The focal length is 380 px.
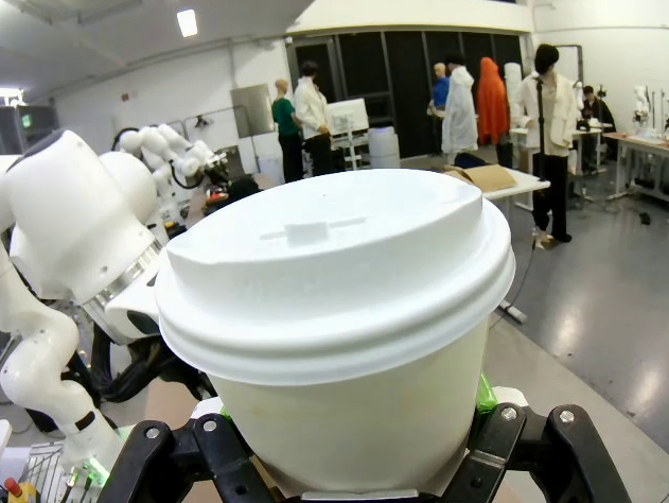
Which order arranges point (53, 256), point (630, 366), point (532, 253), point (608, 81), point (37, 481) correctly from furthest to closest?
point (608, 81) > point (532, 253) > point (630, 366) > point (37, 481) > point (53, 256)

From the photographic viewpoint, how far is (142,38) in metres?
3.763

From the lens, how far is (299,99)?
13.398ft

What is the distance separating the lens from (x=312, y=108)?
4.100 m

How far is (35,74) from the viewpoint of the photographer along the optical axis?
326.2 cm

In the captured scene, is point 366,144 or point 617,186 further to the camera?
point 366,144

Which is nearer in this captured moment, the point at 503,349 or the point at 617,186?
the point at 503,349

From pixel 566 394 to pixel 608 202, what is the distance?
3.444 metres

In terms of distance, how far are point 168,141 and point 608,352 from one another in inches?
113.25

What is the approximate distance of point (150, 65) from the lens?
520.2 cm

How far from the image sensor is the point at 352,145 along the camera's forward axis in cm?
515.9

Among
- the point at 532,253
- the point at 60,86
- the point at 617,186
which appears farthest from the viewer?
the point at 60,86

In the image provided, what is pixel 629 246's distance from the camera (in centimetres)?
276.5

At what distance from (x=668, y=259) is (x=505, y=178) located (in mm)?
2112

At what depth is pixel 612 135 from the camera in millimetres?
3597

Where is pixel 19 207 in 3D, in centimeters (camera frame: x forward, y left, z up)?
(21.2, 22.8, 3.3)

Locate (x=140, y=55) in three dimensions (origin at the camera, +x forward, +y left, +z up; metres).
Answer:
(4.742, 2.891, 2.934)

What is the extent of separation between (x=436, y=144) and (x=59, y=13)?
6569 mm

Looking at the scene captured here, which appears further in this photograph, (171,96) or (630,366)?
(171,96)

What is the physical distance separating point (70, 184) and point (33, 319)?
1.925 ft

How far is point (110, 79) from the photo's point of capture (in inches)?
198.88

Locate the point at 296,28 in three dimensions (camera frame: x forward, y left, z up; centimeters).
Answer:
(559.4, 62.7, 366.2)

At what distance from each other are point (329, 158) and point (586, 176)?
3.904 m
